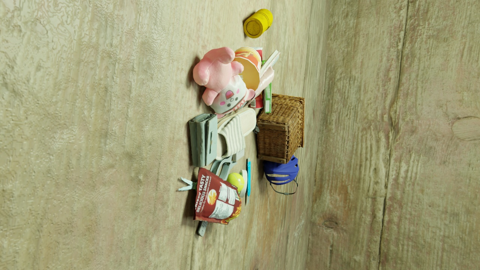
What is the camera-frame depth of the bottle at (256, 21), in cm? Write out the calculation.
Opposite edges: (245, 34), (270, 12)
Actual size parallel to the image plane ≈ 11.9 cm
Size in the image = √((270 - 245)² + (34 - 12)²) = 33 px
Focal length ≈ 340 px
Distance from the camera = focal length × actual size / size in the image = 340 × 11.9 / 33 = 122.6 cm
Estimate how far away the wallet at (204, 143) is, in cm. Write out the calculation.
Opposite edges: (202, 113), (202, 167)
Actual size parallel to the image plane ≈ 14.0 cm
Size in the image = 167 - 113 = 54 px
Distance from the camera = focal length × actual size / size in the image = 340 × 14.0 / 54 = 88.1 cm
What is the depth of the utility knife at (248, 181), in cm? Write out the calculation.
Opposite edges: (248, 158), (248, 202)
Actual size parallel to the image plane ≈ 17.0 cm
Size in the image = 202 - 158 = 44 px
Distance from the camera = focal length × actual size / size in the image = 340 × 17.0 / 44 = 131.4 cm
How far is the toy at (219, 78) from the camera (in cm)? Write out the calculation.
Opposite edges: (208, 51), (235, 110)
Actual size parallel to the image plane ≈ 17.4 cm
Size in the image = √((235 - 208)² + (110 - 51)²) = 65 px
Distance from the camera = focal length × actual size / size in the image = 340 × 17.4 / 65 = 91.0 cm
